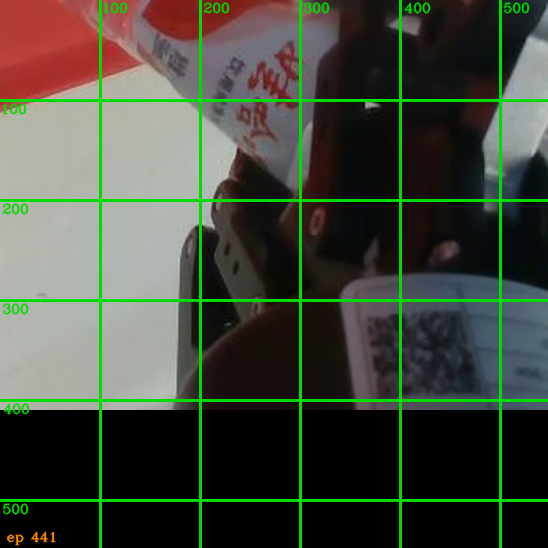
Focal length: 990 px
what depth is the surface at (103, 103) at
45.4 centimetres
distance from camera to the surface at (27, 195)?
45.5 centimetres
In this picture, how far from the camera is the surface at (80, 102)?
43.7 centimetres
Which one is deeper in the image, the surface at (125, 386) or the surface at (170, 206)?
the surface at (125, 386)
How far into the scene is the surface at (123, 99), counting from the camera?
46.4 centimetres
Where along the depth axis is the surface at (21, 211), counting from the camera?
46.3 centimetres
